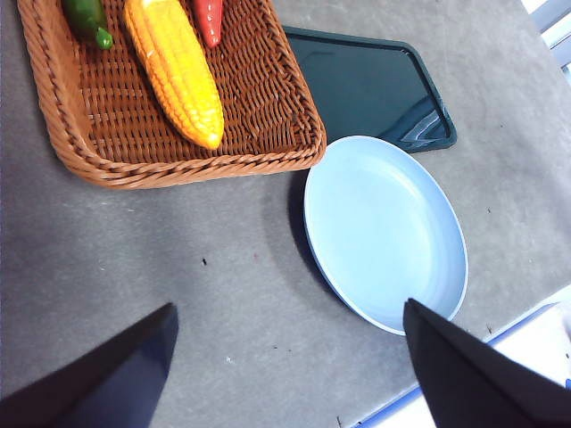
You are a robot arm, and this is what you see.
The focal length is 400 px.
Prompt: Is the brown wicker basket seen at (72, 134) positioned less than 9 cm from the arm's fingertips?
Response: no

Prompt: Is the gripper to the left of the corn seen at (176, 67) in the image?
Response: no

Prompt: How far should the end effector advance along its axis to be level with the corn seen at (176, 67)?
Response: It's 8.2 in.

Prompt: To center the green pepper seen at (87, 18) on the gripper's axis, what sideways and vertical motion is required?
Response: To line the gripper up with the green pepper seen at (87, 18) in its own frame, it should move 5.9 in to the left and 4.0 in up.

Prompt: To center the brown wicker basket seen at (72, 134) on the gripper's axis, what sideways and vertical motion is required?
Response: Move the gripper 4.9 in to the left and 1.3 in up.

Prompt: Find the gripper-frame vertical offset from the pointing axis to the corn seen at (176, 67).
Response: The up/down move of the end effector in its own frame that lines it up with the corn seen at (176, 67) is 2.7 in up.

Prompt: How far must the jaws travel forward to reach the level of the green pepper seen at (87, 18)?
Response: Close to 8.7 in.

